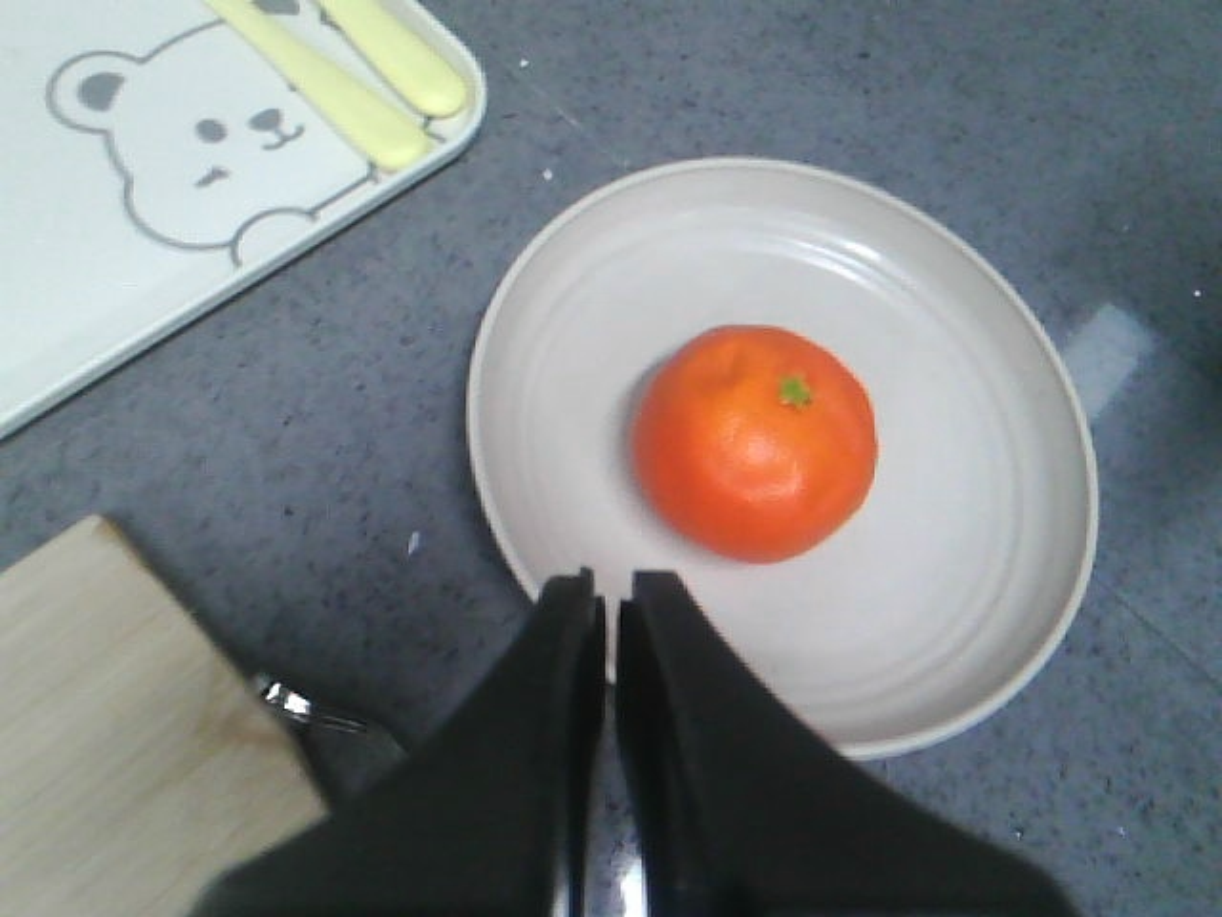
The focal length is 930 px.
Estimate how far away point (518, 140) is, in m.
0.349
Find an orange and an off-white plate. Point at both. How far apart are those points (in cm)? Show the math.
Orange: at (753, 425), depth ≈ 25.0 cm
Off-white plate: at (892, 635), depth ≈ 29.5 cm
Gap in the image plane ≈ 8.3 cm
Depth gap = 29.5 - 25.0 = 4.5 cm
Distance = sqrt(gap in the image plane^2 + depth gap^2) = sqrt(8.3^2 + 4.5^2) = 9.4 cm
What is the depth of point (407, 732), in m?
0.258
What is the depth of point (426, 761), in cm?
7.6
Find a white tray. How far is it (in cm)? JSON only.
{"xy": [121, 243], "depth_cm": 29.9}
